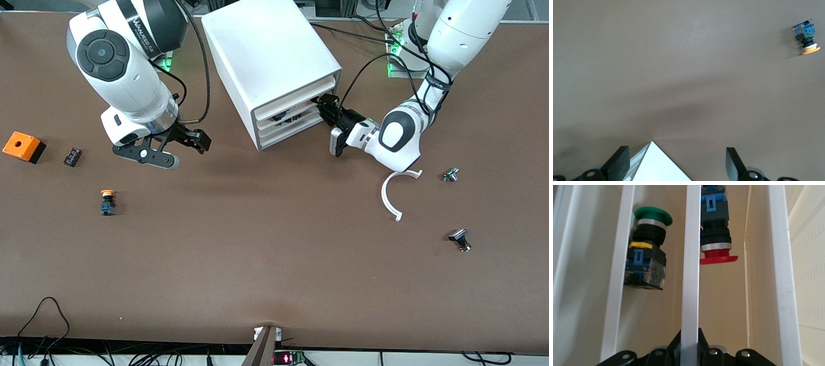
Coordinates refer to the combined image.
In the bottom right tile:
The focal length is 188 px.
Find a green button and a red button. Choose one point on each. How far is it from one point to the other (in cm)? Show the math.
Green button: pixel (648, 251), depth ~ 16.6 cm
Red button: pixel (715, 221), depth ~ 16.6 cm
Gap in the image plane ~ 6.5 cm
Depth gap = 16.6 - 16.6 = 0.0 cm
Total distance = sqrt(gap in the image plane**2 + depth gap**2) = sqrt(6.5**2 + 0.0**2) = 6.5 cm
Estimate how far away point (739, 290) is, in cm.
43.9
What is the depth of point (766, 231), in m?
0.15
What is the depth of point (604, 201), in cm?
23.0
